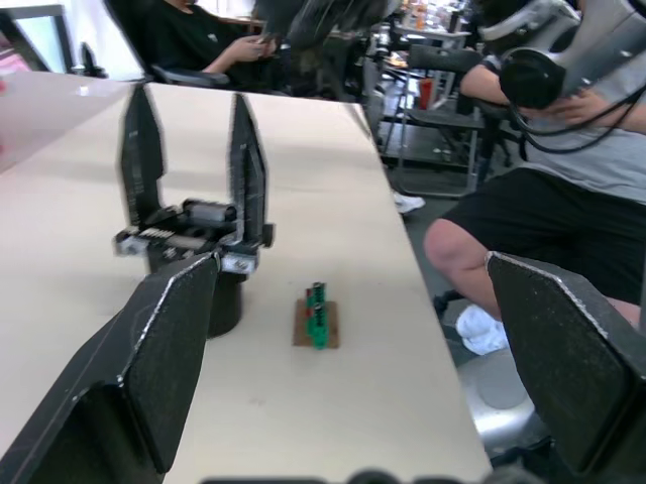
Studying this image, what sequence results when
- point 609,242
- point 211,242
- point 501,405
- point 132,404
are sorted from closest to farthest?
point 132,404, point 211,242, point 501,405, point 609,242

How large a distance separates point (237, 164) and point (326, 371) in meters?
0.13

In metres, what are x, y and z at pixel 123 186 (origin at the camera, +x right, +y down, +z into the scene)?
(-0.104, -0.028, 0.207)

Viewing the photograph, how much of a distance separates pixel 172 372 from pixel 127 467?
0.02 metres

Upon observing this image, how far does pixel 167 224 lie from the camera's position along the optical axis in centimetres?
22.6

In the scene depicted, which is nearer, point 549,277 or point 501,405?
point 549,277

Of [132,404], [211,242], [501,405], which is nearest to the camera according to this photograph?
[132,404]

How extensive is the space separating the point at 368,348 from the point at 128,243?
15.2 cm

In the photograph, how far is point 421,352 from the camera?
24.9cm

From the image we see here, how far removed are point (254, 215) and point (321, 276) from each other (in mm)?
108

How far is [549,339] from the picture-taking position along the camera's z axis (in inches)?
2.97

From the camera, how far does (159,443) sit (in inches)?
2.63

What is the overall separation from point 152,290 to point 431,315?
0.24 metres

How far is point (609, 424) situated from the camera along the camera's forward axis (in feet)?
0.20

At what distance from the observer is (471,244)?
0.91m

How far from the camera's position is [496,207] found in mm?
924

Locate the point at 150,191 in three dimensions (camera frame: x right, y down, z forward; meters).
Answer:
(-0.094, -0.027, 0.215)

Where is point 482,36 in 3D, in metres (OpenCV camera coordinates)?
(0.137, -0.175, 0.340)

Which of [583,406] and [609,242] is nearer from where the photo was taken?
[583,406]

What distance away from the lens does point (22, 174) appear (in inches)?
15.65

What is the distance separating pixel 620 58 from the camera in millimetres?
282

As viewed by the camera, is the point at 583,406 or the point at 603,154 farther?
the point at 603,154

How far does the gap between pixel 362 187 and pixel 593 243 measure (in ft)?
2.28
